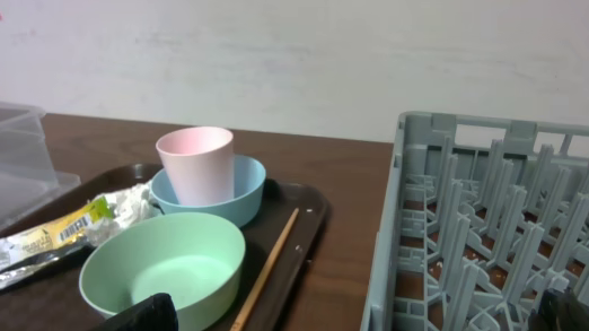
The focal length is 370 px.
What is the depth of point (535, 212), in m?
0.43
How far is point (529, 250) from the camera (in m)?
0.27
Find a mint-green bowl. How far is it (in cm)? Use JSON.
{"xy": [175, 255], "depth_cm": 33.7}
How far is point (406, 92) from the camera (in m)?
0.56
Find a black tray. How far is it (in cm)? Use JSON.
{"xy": [42, 314], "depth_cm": 29.1}
